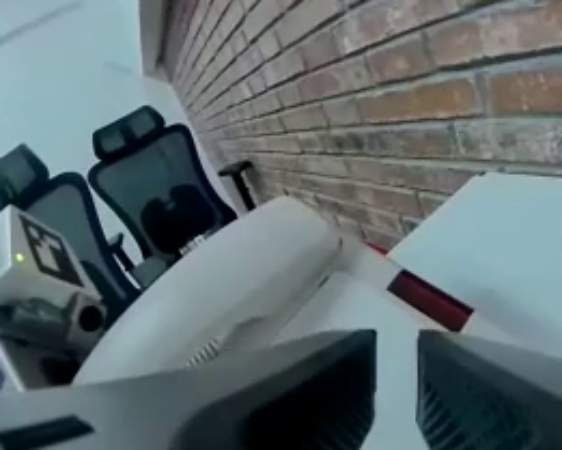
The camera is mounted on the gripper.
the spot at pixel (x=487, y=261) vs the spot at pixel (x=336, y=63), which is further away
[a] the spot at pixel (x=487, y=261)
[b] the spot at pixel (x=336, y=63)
[b]
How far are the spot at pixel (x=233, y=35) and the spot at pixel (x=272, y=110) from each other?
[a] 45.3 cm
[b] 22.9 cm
[b]
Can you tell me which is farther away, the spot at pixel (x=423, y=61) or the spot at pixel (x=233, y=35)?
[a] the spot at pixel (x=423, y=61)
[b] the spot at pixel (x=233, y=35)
[b]
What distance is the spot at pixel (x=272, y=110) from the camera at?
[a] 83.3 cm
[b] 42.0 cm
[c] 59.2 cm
[a]
